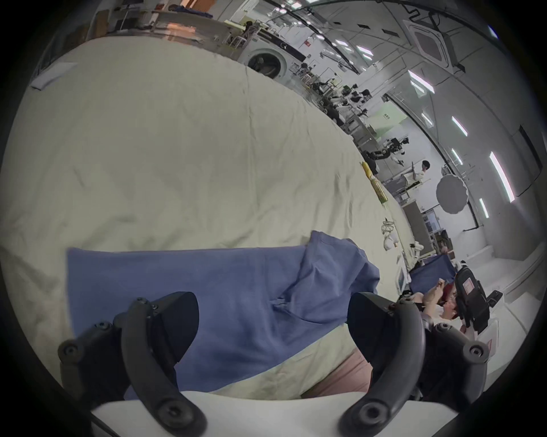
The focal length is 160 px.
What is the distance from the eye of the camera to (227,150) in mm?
250

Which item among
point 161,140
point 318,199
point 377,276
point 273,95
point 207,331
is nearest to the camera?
point 207,331

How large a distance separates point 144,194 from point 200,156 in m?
0.102

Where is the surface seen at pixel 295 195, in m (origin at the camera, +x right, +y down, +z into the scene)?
(0.043, -0.046, 0.314)

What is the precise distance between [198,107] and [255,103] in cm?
20.3

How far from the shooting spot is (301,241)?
0.903 feet

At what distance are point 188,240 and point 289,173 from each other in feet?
0.793

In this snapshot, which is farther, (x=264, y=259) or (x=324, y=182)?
(x=324, y=182)

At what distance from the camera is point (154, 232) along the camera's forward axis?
0.461 ft

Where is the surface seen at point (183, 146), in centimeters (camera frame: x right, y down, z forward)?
(-13.4, -10.7, 19.9)

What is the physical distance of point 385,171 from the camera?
13.254 feet

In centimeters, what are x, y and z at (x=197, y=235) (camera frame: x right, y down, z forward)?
(-8.8, 2.0, 17.1)

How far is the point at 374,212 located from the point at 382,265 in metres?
0.270

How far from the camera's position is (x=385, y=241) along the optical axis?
1.840ft

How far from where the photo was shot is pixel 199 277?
14.6cm

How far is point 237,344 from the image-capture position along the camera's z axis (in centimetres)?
13.7

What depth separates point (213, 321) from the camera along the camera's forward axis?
13.6cm

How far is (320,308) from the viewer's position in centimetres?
20.0

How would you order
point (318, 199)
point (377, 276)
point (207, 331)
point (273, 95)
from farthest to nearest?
point (273, 95), point (318, 199), point (377, 276), point (207, 331)

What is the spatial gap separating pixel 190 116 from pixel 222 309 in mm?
306

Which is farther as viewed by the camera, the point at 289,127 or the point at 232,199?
the point at 289,127

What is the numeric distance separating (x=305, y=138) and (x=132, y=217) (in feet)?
1.644

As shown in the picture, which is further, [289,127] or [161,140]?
[289,127]
